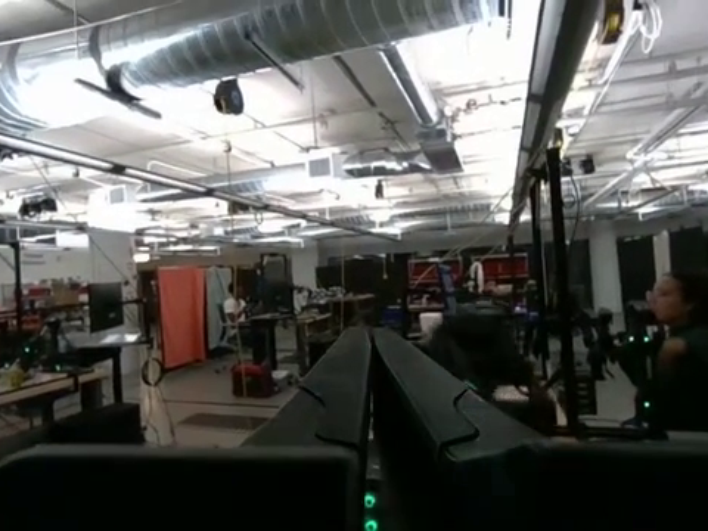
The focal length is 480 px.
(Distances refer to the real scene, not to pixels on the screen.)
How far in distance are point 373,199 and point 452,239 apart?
3.499 ft

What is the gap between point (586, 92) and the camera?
4287 millimetres

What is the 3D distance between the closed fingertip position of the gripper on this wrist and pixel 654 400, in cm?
204.0

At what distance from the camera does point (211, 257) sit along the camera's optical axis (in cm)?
613.1

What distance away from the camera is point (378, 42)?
257.0 cm

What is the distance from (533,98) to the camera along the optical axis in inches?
106.78

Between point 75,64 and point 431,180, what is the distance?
4.035 meters

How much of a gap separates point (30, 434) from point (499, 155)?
5009 millimetres

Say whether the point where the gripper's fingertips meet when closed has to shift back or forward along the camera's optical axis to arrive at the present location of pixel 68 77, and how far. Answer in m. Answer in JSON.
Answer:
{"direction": "forward", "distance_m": 2.730}

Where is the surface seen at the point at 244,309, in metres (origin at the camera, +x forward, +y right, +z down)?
(6.081, -1.421, 0.560)

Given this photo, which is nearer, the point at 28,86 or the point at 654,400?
the point at 654,400

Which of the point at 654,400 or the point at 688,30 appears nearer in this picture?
the point at 654,400

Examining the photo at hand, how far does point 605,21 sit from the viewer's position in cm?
312.8

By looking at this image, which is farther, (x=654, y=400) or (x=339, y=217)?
(x=339, y=217)

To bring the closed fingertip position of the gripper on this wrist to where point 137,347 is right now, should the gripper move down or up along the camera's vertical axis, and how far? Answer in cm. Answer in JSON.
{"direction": "down", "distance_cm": 74.5}

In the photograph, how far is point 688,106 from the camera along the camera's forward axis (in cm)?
450.6

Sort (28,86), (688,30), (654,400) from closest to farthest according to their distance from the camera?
(654,400) → (28,86) → (688,30)

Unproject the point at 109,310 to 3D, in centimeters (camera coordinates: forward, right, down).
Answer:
(418.3, -220.7, 40.7)

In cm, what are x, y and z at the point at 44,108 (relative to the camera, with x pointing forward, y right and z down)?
(312.3, -210.3, -106.9)

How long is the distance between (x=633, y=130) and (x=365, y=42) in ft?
12.449

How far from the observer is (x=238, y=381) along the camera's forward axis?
19.124ft

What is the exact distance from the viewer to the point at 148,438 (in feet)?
13.398

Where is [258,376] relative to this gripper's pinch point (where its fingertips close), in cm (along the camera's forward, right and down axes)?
(565.0, -117.1, 133.8)

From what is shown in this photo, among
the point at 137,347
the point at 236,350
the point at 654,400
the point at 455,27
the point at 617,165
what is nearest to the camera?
the point at 654,400

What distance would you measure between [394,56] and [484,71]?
1.046m

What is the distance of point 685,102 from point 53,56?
16.864 feet

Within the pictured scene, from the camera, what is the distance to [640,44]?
11.668 feet
